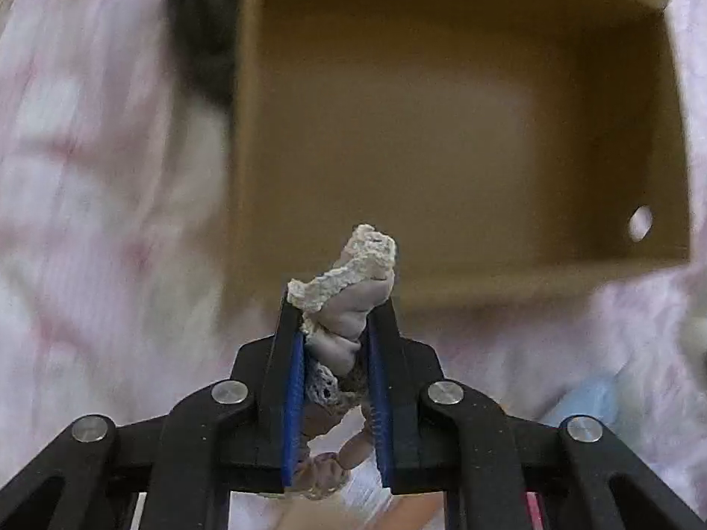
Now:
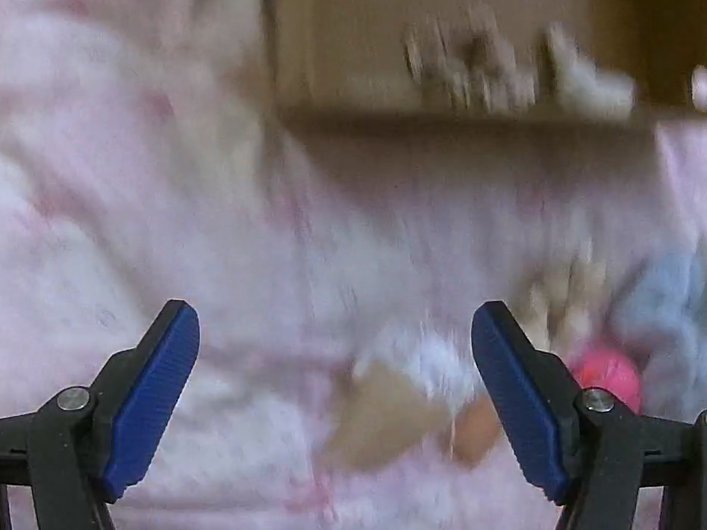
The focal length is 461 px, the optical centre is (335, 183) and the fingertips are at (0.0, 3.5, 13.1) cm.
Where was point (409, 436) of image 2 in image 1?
out of view
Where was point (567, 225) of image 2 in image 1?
[484, 369]
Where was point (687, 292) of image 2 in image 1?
[597, 411]
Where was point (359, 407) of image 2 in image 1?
[293, 509]
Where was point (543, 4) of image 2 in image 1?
[491, 151]
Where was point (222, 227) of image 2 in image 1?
[188, 372]
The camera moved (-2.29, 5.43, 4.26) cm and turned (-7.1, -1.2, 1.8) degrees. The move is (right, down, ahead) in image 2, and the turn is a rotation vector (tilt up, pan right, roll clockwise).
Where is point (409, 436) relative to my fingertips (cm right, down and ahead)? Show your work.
Same point in image 1: out of view, so can't triangulate
Estimated depth ≈ 16.8 cm
Right of the camera ≈ 3.1 cm
Down from the camera ≈ 10.5 cm
Offset = (right, down, depth) - fingertips = (3.1, 10.5, 16.8) - (0.0, 3.5, 13.1) = (3.1, 7.0, 3.7) cm
Is that point where the fingertips would close? no
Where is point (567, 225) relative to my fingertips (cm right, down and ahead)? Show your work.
Same point in image 1: (484, 369)
Lens distortion: too large to triangulate
Estimated depth ≈ 22.8 cm
Right of the camera ≈ 12.6 cm
Down from the camera ≈ 2.3 cm
Offset = (right, down, depth) - fingertips = (12.6, 2.3, 22.8) - (0.0, 3.5, 13.1) = (12.6, -1.2, 9.7) cm
Is that point where the fingertips would close? no
